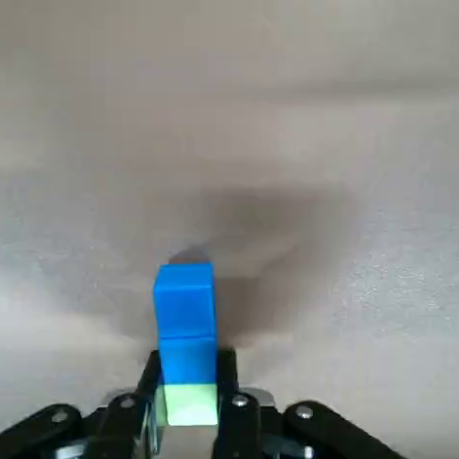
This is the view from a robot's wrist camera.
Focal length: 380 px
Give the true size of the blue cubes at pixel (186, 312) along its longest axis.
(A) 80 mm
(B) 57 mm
B
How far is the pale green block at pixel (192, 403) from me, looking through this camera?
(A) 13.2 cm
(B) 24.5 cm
A
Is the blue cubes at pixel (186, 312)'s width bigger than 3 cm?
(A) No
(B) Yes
A
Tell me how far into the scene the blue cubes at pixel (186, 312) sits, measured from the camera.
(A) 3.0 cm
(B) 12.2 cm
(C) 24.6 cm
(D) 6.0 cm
B
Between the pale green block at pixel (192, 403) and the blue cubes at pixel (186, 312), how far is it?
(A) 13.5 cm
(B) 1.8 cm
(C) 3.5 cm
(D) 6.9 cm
C
